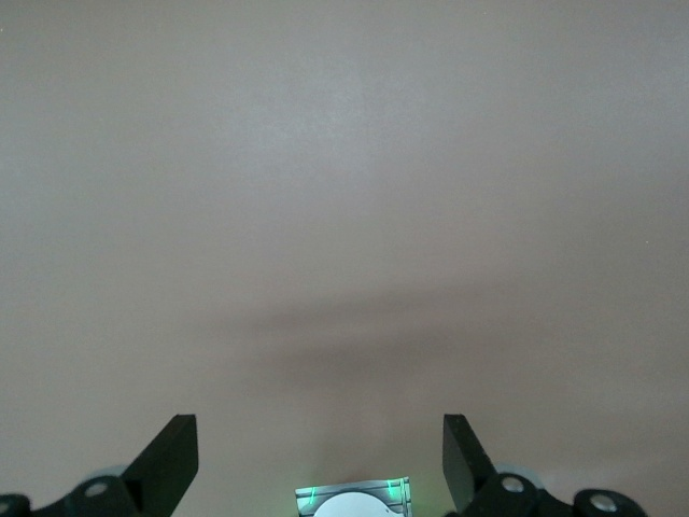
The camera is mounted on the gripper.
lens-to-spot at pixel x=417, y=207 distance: 62.7 cm
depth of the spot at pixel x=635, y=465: 71.2 cm
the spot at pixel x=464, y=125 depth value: 60.7 cm
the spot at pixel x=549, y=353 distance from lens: 67.3 cm
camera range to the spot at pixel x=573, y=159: 61.9 cm
